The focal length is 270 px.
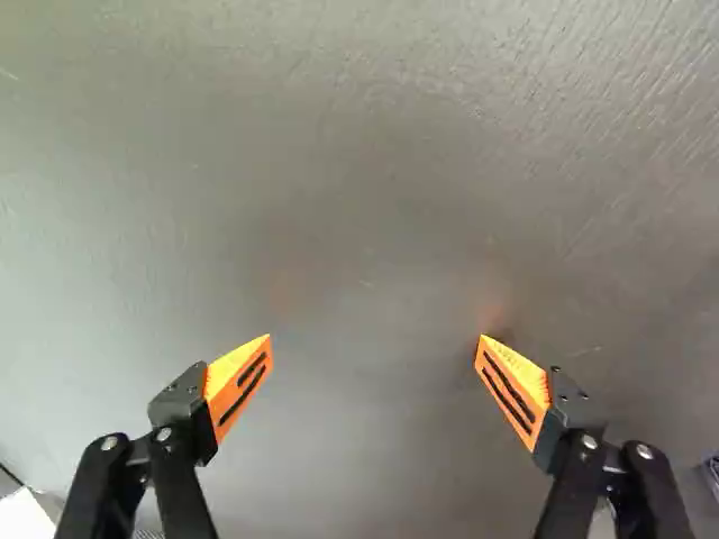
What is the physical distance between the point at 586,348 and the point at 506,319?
57 mm

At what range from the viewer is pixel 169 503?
0.081 meters

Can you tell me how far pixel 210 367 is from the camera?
0.140 metres

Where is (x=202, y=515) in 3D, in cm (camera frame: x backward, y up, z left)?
(-7.8, -7.1, 5.0)

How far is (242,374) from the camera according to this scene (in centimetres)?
14.5

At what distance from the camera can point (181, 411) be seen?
0.356 feet

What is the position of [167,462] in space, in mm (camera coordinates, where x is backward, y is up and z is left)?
(-93, -64, 71)

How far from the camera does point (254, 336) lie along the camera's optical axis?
0.183 metres

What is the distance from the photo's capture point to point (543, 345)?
175 millimetres

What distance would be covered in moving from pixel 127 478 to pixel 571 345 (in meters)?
0.239

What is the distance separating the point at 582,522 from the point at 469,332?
0.107m

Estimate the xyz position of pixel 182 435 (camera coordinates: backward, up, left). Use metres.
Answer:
(-0.104, -0.061, 0.074)

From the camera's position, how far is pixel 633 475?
90 millimetres

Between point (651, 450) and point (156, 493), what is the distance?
0.176m

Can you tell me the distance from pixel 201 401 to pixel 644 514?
165 mm

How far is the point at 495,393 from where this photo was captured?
156 millimetres

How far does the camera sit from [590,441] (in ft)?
0.332

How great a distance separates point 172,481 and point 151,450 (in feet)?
0.059
